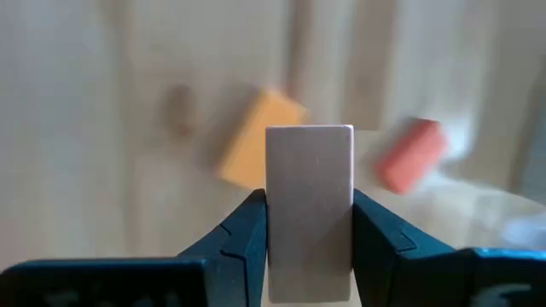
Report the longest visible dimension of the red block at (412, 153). Approx. 0.066m.
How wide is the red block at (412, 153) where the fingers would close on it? Approx. 0.038m.
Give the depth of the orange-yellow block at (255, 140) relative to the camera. Approx. 0.169m.
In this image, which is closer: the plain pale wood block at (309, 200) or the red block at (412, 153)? The plain pale wood block.
